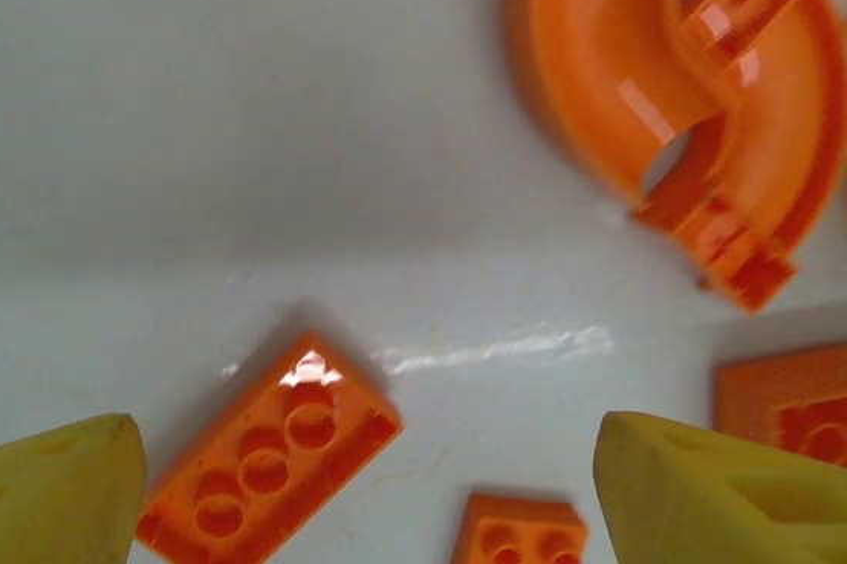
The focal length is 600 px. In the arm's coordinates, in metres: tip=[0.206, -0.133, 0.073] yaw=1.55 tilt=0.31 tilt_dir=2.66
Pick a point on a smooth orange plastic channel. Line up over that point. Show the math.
Smooth orange plastic channel: pixel (679, 84)
Going straight down, the gripper lands at: (336, 324)
Error right in the picture ≈ 0.075 m
Error up in the picture ≈ 0.057 m
Picture right, in the arm's axes = (cos(yaw), sin(yaw)) = (cos(1.55), sin(1.55)) = (0.021, 1.000)
Picture up, in the arm's axes = (-sin(yaw), cos(yaw)) = (-1.000, 0.021)
Move = error right × picture right + error up × picture up = 0.075 × (0.021, 1.000) + 0.057 × (-1.000, 0.021) = (-0.055, 0.076) m
Goal = tip + move = (0.206, -0.133) + (-0.055, 0.076) = (0.151, -0.057) m
Length of the move = √((-0.055)² + 0.076²) = 0.094 m
Lined up already (within 0.02 m)? 0.094 ≥ 0.02, so no
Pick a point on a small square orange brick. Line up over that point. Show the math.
Small square orange brick: pixel (519, 551)
Going straight down, the gripper lands at: (336, 324)
Error right in the picture ≈ 0.044 m
Error up in the picture ≈ -0.060 m
Picture right, in the arm's axes = (cos(yaw), sin(yaw)) = (cos(1.55), sin(1.55)) = (0.021, 1.000)
Picture up, in the arm's axes = (-sin(yaw), cos(yaw)) = (-1.000, 0.021)
Move = error right × picture right + error up × picture up = 0.044 × (0.021, 1.000) + (-0.060) × (-1.000, 0.021) = (0.061, 0.043) m
Goal = tip + move = (0.206, -0.133) + (0.061, 0.043) = (0.267, -0.090) m
Length of the move = √(0.061² + 0.043²) = 0.075 m
Lined up already (within 0.02 m)? 0.075 ≥ 0.02, so no
